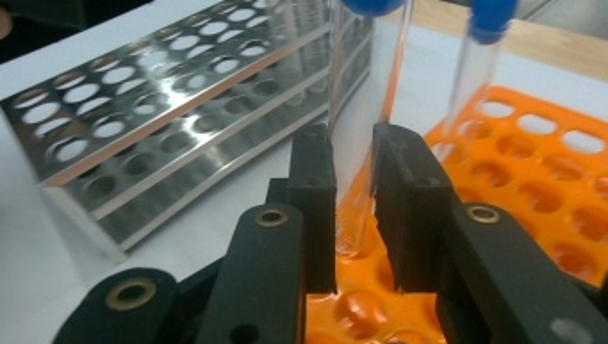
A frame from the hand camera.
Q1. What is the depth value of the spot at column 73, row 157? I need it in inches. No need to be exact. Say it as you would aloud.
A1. eight inches

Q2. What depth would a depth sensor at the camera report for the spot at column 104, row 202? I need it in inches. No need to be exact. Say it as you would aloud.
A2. eight inches

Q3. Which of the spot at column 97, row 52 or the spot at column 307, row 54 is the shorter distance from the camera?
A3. the spot at column 307, row 54

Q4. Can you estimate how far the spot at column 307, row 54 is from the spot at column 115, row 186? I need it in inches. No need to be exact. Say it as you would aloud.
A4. six inches

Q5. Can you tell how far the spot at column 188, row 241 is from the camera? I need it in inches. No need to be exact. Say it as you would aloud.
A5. nine inches

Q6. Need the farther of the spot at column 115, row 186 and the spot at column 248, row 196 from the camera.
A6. the spot at column 248, row 196

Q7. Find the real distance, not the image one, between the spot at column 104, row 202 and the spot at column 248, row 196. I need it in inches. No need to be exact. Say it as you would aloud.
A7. three inches

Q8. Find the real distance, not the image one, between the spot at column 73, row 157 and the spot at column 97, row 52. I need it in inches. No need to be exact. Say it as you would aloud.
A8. twelve inches

